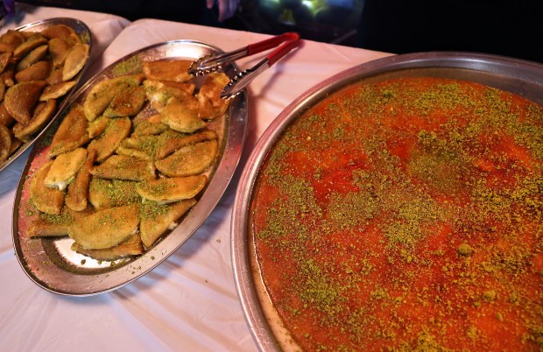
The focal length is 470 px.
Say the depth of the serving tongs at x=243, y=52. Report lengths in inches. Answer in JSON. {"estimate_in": 31.0}
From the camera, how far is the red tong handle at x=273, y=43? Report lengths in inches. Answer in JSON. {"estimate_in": 32.6}
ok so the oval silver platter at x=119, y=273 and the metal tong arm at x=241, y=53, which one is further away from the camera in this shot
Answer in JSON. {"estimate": "metal tong arm"}
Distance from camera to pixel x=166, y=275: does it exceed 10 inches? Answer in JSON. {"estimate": true}
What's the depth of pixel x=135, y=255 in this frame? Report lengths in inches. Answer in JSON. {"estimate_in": 25.5}
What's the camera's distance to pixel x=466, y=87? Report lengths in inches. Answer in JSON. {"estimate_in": 26.1}
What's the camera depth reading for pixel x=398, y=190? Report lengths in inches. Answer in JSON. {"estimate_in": 23.3}
